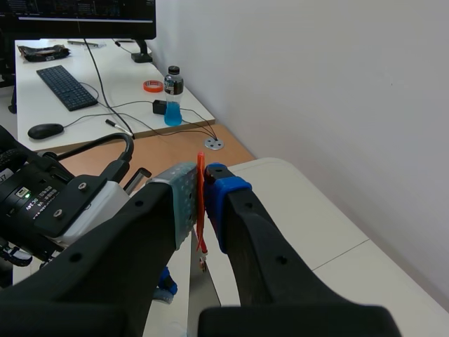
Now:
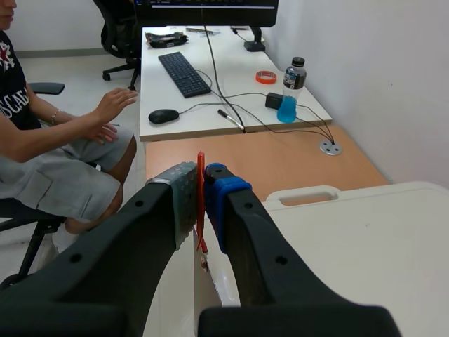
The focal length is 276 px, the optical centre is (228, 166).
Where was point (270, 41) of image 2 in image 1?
[157, 52]
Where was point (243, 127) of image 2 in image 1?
[132, 134]
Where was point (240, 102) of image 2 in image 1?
[127, 110]
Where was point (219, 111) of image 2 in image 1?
[106, 121]
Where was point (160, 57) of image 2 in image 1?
[38, 72]
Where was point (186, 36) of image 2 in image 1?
[68, 49]
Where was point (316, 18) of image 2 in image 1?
[190, 31]
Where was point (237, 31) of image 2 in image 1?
[120, 44]
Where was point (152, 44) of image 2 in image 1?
[28, 58]
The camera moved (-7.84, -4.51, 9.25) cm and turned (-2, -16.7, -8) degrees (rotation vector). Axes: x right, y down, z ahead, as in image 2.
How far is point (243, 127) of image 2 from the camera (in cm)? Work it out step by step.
Same point in image 1: (132, 134)
Lens distortion: small
Without the rotation = (132, 134) rotated by (2, 16.7, 8) degrees = (221, 119)
Parallax in x = 221 - 243 = -22 px
Pixels from centre = 221 - 228 = -7 px
Depth = (focal length * move right - pixels from centre * move ahead) / parallax = (276 * (-7.84) - (-7) * 9.25) / (-22) = (-2163.84 - (-64.75)) / (-22) = -2099.09 / (-22) = 95.4 cm
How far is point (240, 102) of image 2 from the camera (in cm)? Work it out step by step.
Same point in image 1: (127, 110)
Lens distortion: small
Without the rotation = (127, 110) rotated by (2, 16.7, 8) degrees = (220, 96)
Parallax in x = 220 - 240 = -20 px
Pixels from centre = 220 - 228 = -8 px
Depth = (focal length * move right - pixels from centre * move ahead) / parallax = (276 * (-7.84) - (-8) * 9.25) / (-20) = (-2163.84 - (-74)) / (-20) = -2089.84 / (-20) = 104.5 cm
